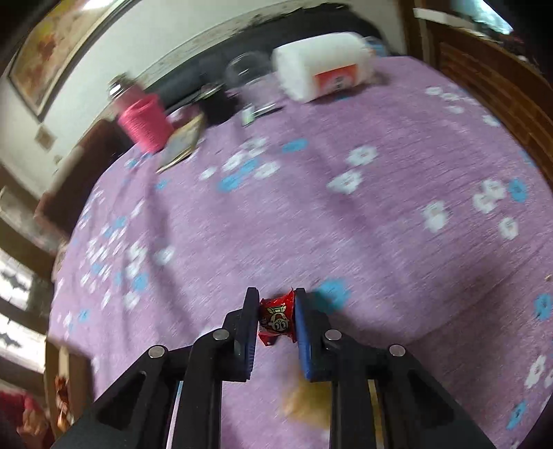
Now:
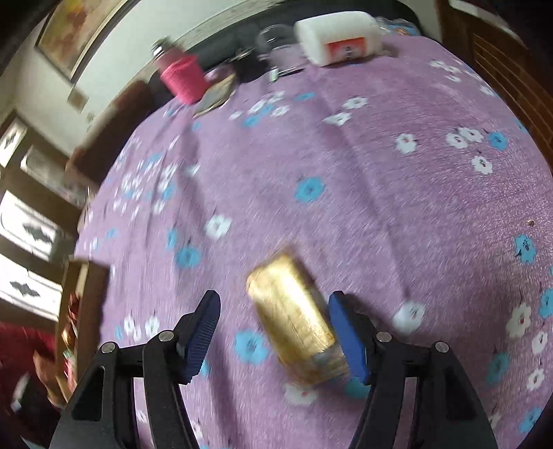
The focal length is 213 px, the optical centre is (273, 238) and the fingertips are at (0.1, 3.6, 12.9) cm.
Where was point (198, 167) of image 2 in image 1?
[171, 251]
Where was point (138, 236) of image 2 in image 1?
[115, 331]
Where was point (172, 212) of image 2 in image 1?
[151, 313]
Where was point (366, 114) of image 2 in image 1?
[380, 174]
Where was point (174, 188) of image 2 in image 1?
[146, 278]
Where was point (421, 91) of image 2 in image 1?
[431, 133]
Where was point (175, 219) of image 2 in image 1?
[154, 322]
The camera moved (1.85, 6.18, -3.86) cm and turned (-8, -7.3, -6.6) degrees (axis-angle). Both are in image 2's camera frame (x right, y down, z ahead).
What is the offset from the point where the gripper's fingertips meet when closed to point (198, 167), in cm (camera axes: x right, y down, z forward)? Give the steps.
Same point in image 1: (171, 251)
Lens distortion: too large to triangulate
Depth ≈ 24.1 cm
Right of the camera ≈ -9.3 cm
Down from the camera ≈ -8.8 cm
From the fingertips = (right, down, depth) − fingertips = (-9.3, -8.8, 24.1) − (0.1, 3.6, 12.9) = (-9.4, -12.4, 11.2) cm
Is that point where the fingertips would close? no
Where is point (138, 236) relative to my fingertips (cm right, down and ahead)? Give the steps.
Same point in image 1: (115, 331)
Lens distortion: too large to triangulate
Depth ≈ 24.2 cm
Right of the camera ≈ -18.0 cm
Down from the camera ≈ -0.3 cm
From the fingertips = (right, down, depth) − fingertips = (-18.0, -0.3, 24.2) − (0.1, 3.6, 12.9) = (-18.1, -3.9, 11.3) cm
Is that point where the fingertips would close? no
